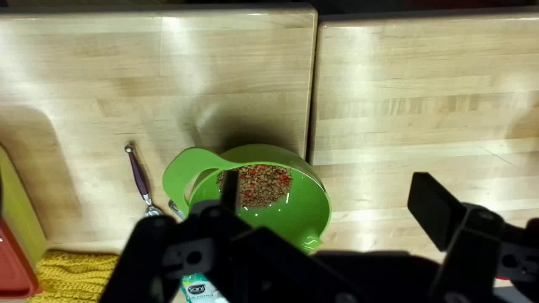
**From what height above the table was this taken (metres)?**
0.361

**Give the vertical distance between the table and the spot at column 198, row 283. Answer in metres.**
0.043

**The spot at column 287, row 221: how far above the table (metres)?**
0.032

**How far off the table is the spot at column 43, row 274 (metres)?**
0.017

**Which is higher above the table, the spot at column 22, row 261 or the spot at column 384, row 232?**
spot at column 22, row 261

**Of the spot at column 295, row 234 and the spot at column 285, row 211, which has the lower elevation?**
spot at column 285, row 211

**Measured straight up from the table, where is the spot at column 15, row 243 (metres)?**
0.069

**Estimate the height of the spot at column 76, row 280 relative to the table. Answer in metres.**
0.017

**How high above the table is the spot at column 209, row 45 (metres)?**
0.000

